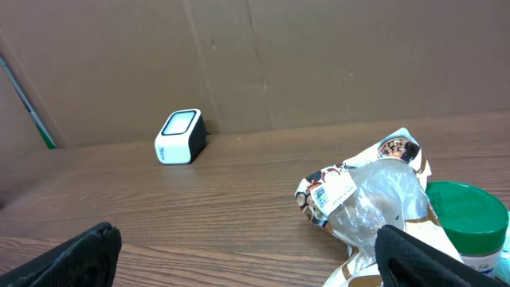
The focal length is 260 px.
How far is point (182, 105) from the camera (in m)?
0.71
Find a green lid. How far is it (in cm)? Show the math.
Pixel: (472, 212)
Opposite edges: (457, 183), (491, 252)
Size in the image = sqrt((491 - 457)**2 + (252 - 183)**2) = 77 px
Real size ~ 6.2 cm
Distance from the camera = focal length * real size / size in the image = 260 * 6.2 / 77 = 20.9 cm
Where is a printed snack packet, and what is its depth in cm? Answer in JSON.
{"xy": [362, 194], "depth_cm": 25.1}
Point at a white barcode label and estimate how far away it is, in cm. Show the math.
Pixel: (331, 192)
Opposite edges: (316, 205), (353, 181)
Size in the image = sqrt((353 - 316)**2 + (205 - 181)**2) = 44 px
Real size ~ 4.7 cm
Distance from the camera = focal length * real size / size in the image = 260 * 4.7 / 44 = 27.8 cm
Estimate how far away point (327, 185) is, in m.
0.29
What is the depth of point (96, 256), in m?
0.08
